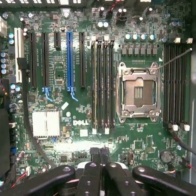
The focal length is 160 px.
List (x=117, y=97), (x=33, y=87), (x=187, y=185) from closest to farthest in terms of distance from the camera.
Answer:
(x=187, y=185) < (x=33, y=87) < (x=117, y=97)

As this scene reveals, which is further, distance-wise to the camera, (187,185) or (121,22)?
(121,22)

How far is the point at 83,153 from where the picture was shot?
27.8cm

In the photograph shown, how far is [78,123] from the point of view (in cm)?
27.5

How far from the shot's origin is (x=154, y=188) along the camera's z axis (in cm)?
9.4

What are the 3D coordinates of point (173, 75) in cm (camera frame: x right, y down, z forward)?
(12.9, -3.9, 28.2)

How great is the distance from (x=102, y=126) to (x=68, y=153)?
0.076 meters

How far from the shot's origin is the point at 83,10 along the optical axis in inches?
10.53

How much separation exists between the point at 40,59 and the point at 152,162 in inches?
10.48

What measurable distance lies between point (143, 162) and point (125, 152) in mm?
39

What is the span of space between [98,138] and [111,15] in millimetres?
207

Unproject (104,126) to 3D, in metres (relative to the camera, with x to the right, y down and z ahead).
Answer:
(0.011, 0.049, 0.275)

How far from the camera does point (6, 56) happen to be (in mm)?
256

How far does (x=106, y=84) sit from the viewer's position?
0.274 meters

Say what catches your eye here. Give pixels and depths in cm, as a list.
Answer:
- motherboard (81, 118): 27.6 cm

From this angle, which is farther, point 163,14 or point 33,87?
point 163,14

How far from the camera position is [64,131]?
275 millimetres

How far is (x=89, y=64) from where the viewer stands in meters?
0.272
